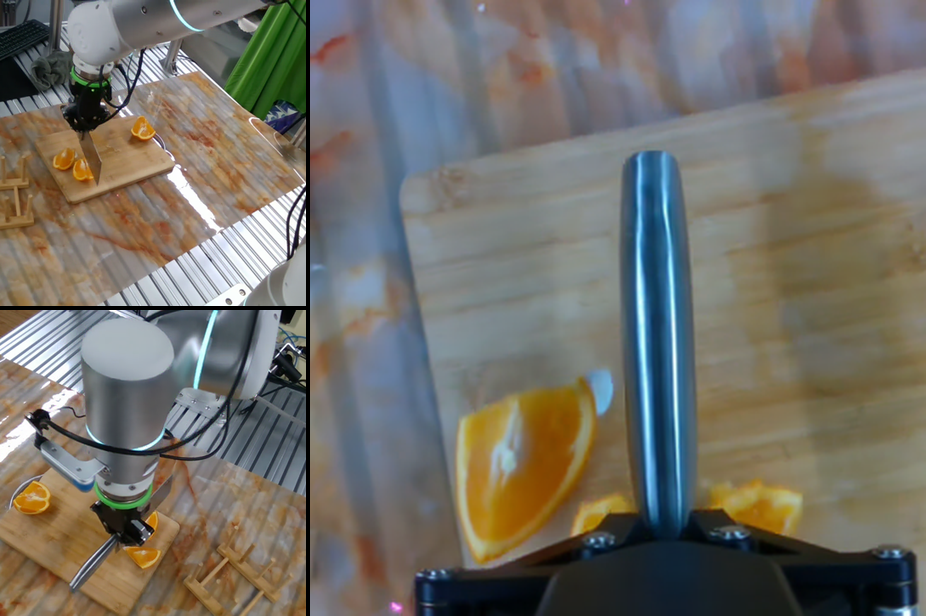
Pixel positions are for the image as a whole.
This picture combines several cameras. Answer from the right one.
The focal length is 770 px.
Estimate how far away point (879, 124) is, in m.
0.31
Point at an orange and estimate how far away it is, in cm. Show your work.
Pixel: (526, 466)
Opposite edges: (455, 489), (590, 456)
Apparent size = sqrt((590 - 455)^2 + (489 - 456)^2) = 139 px
Physical size ≈ 4.9 cm
Distance from the camera = focal length * physical size / apparent size = 770 * 4.9 / 139 = 27.1 cm
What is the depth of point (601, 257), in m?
0.31
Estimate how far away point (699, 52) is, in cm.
32.4
